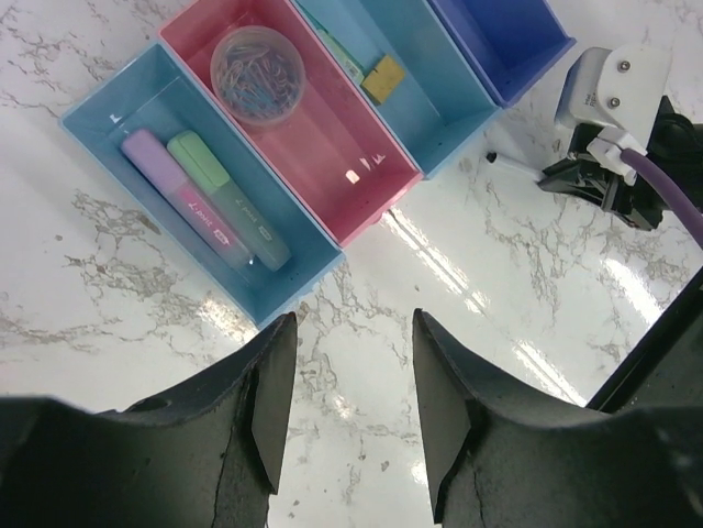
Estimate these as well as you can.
- how far away is the light blue bin at [152, 96] from the camera in this shot
In cm, please.
- The range from the camera to the light blue bin at [152, 96] is 30.1 cm.
- how long the light blue bin at [152, 96] in real life
In cm, please.
- A ruler laid along the light blue bin at [152, 96] would read about 16.7 cm.
- what depth is the pink bin at [333, 153] at
In cm, please.
- The range from the camera to the pink bin at [333, 153] is 34.4 cm.
- Measure the straight-line distance from the light blue bin at [152, 96] to the pink bin at [333, 153]. In cm, please.
- Measured in 3D, the distance from the light blue bin at [152, 96] to the pink bin at [333, 153] is 13.6 cm.
